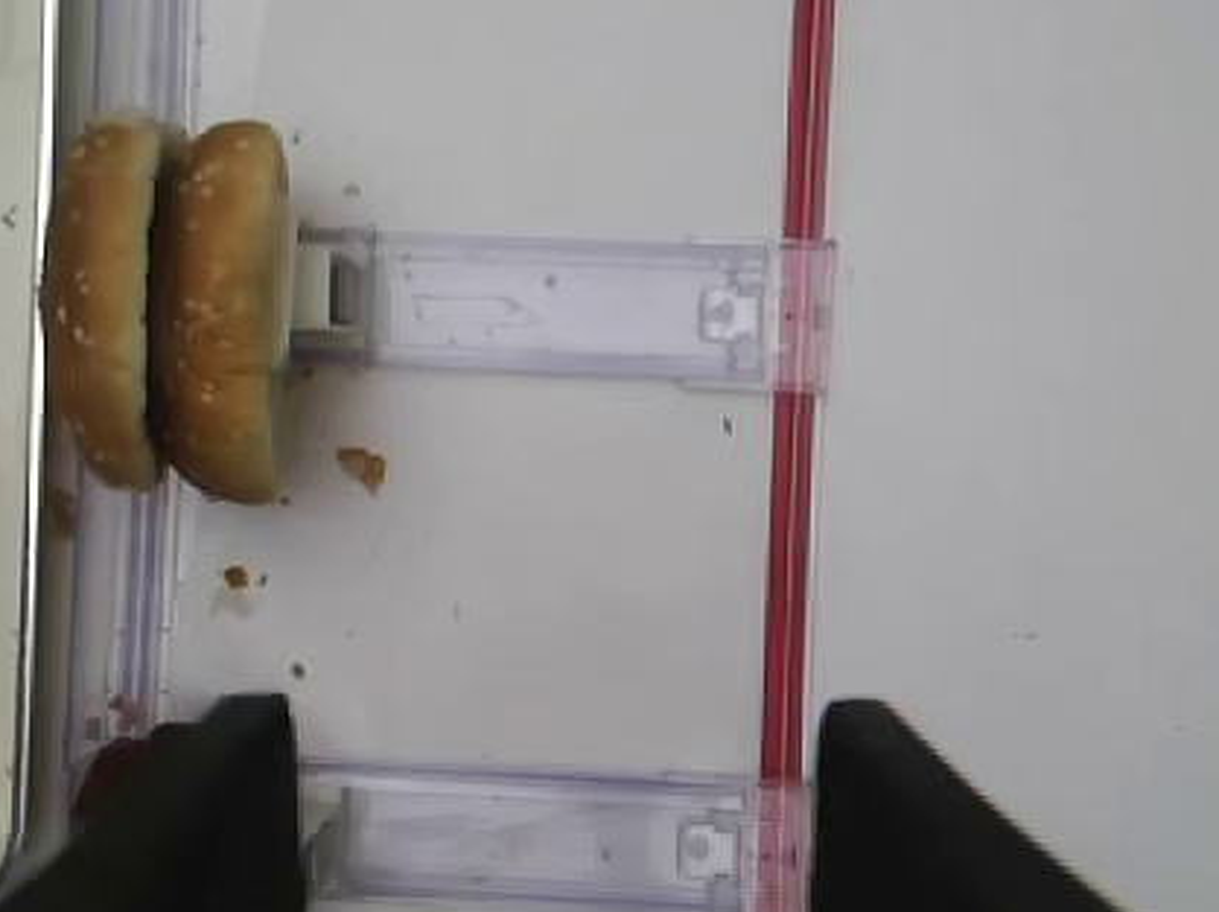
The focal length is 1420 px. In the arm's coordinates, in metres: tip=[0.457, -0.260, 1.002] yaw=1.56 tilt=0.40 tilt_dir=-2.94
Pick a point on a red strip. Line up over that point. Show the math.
Red strip: pixel (780, 738)
Spot straight below the gripper: (633, 557)
Error right in the picture ≈ 0.036 m
Error up in the picture ≈ -0.045 m
Picture right, in the arm's axes = (cos(yaw), sin(yaw)) = (cos(1.56), sin(1.56)) = (0.011, 1.000)
Picture up, in the arm's axes = (-sin(yaw), cos(yaw)) = (-1.000, 0.011)
Move = error right × picture right + error up × picture up = 0.036 × (0.011, 1.000) + (-0.045) × (-1.000, 0.011) = (0.045, 0.036) m
Goal = tip + move = (0.457, -0.260) + (0.045, 0.036) = (0.502, -0.224) m
Length of the move = √(0.045² + 0.036²) = 0.058 m
Lined up to begin with (within 0.02 m)? 0.058 ≥ 0.02, so no
